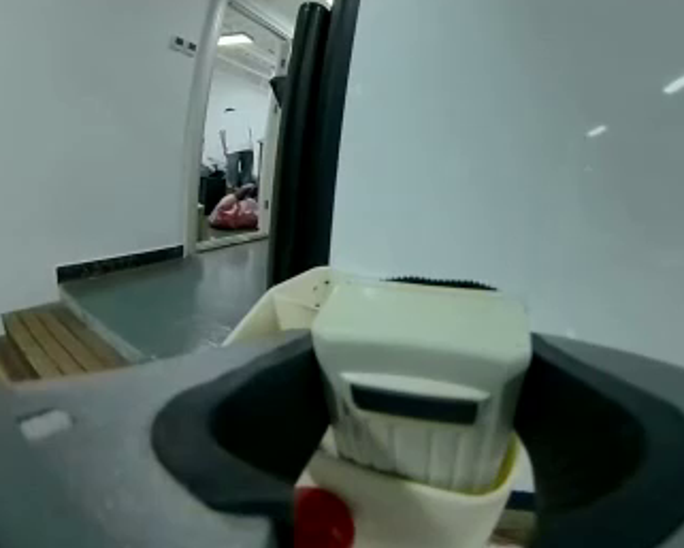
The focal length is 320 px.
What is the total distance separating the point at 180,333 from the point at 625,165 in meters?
1.652

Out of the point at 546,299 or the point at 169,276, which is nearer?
the point at 546,299

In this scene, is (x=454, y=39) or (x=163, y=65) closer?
(x=454, y=39)

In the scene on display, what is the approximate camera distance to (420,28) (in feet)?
0.456

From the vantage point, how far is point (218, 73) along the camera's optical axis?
2836 mm

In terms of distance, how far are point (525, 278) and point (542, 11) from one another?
144 mm

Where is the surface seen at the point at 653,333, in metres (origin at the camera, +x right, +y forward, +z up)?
(0.155, 0.124, -0.044)

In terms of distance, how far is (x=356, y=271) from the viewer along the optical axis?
0.637ft

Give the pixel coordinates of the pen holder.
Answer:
(403, 542)

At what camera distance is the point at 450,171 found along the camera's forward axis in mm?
153

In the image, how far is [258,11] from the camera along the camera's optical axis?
7.326 ft

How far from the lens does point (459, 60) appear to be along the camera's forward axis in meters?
0.134

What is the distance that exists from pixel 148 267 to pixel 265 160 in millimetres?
1513

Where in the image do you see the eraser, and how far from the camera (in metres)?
(416,374), 0.073 metres

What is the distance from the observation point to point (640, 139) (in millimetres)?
102

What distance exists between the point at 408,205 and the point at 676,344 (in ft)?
0.552

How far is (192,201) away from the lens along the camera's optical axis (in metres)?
2.394

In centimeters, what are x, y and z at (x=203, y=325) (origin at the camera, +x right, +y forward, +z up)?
(-65.2, 158.1, -25.5)

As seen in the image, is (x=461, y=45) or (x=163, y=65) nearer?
(x=461, y=45)
